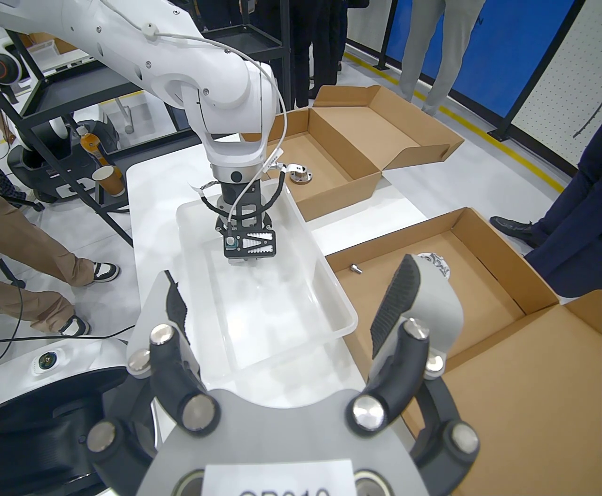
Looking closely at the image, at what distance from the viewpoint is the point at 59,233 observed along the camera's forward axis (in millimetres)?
1231

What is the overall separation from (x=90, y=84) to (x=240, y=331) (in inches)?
31.30

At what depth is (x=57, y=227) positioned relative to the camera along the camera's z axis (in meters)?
1.255

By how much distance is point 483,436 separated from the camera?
22.7 centimetres

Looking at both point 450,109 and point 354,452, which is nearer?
point 354,452

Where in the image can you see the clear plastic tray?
[328, 276]

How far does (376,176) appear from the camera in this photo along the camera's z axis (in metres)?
0.477

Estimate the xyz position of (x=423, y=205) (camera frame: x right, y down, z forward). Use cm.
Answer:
(80.3, -26.3, 137.0)

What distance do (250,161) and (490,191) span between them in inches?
71.40

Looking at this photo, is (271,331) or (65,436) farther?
(65,436)

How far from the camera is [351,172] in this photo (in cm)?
54.5

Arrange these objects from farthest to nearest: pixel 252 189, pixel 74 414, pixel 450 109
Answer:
pixel 450 109, pixel 74 414, pixel 252 189

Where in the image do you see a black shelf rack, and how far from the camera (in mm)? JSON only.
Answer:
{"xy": [60, 93], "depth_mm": 553}

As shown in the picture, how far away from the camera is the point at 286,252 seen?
1.439 ft

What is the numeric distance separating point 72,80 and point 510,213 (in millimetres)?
2193

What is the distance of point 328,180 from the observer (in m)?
0.540

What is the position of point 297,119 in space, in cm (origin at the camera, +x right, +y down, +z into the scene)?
(1.2, -36.7, 63.0)

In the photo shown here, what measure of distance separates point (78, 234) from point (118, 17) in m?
1.480

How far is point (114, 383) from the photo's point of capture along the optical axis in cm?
60.4
